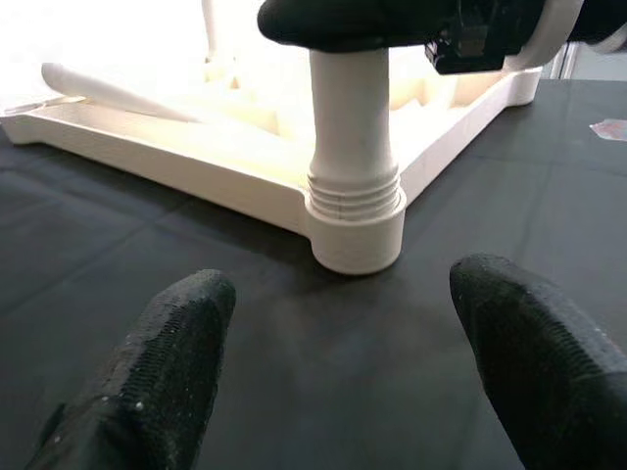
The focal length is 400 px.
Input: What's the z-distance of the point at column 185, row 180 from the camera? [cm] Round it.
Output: 27 cm
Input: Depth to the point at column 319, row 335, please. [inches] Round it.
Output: 7 in
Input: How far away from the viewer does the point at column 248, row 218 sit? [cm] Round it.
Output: 26 cm
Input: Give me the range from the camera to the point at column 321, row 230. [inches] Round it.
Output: 8 in
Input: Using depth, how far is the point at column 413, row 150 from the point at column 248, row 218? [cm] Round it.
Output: 11 cm
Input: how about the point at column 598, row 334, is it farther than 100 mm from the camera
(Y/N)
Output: N
